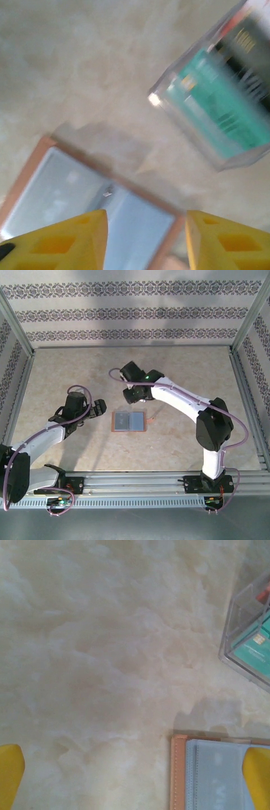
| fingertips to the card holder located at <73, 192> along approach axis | 10 cm |
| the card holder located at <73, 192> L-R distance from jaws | 7 cm left |
